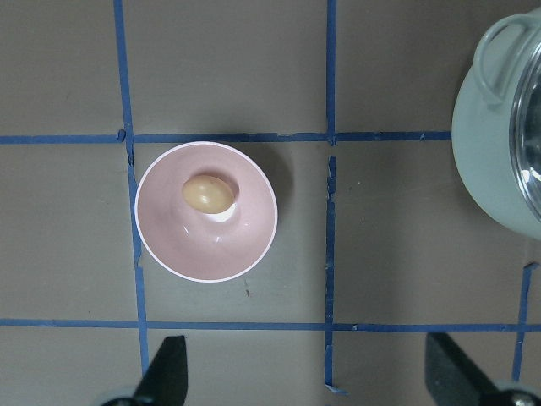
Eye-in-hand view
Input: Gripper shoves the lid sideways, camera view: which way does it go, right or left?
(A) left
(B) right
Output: B
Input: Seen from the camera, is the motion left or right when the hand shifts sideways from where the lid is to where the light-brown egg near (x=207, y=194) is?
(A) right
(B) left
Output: B
